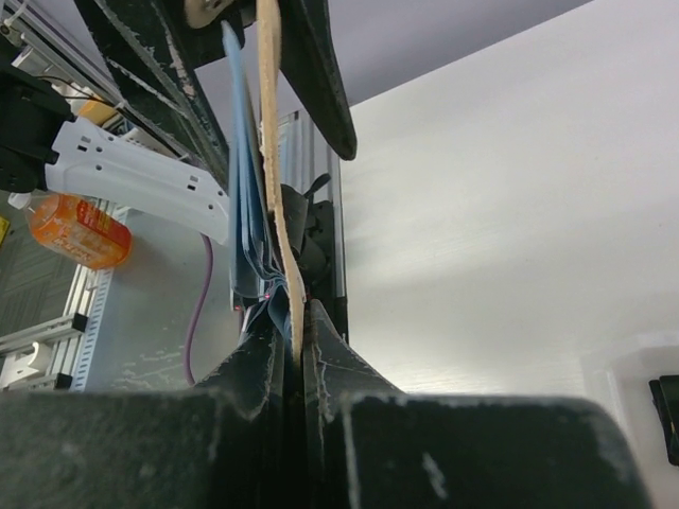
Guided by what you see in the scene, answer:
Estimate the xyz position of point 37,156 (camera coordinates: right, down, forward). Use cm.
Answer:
(-26.0, -8.4, 37.2)

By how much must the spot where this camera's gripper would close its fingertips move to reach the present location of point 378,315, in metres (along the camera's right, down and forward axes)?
(0.057, 0.052, 0.378)

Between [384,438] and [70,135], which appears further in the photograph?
[70,135]

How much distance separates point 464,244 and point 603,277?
135 mm

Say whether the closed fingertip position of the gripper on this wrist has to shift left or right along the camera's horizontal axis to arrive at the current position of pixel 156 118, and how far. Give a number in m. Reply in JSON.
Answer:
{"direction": "left", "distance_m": 0.063}

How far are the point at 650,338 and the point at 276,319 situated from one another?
323 millimetres

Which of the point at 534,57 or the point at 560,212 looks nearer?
the point at 560,212

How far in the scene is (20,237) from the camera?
292.4 centimetres

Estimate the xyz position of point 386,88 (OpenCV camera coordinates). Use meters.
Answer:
(0.074, -0.268, 0.749)

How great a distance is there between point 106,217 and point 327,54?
2.387 ft

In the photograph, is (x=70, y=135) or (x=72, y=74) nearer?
(x=70, y=135)

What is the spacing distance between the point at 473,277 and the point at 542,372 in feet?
0.38

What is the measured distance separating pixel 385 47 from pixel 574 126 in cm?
29.8

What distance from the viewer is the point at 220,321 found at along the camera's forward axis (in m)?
0.63

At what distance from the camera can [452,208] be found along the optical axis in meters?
0.55

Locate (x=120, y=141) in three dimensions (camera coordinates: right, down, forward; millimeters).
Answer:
(-210, -108, 421)

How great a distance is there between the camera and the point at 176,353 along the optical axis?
0.64m

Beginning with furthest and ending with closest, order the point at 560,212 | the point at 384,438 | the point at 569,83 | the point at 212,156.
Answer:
the point at 569,83, the point at 560,212, the point at 212,156, the point at 384,438

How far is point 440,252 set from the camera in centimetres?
52.7

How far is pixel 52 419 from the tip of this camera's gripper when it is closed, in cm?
11.8

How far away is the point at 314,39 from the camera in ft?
0.53

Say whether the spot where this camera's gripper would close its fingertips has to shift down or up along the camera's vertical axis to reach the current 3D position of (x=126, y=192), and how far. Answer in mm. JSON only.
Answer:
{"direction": "up", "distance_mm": 76}

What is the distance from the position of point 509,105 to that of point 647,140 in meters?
0.15

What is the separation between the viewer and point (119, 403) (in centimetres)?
3.2

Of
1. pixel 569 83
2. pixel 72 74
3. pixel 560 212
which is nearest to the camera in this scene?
pixel 560 212

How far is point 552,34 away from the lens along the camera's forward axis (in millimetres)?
595

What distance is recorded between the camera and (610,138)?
498 millimetres
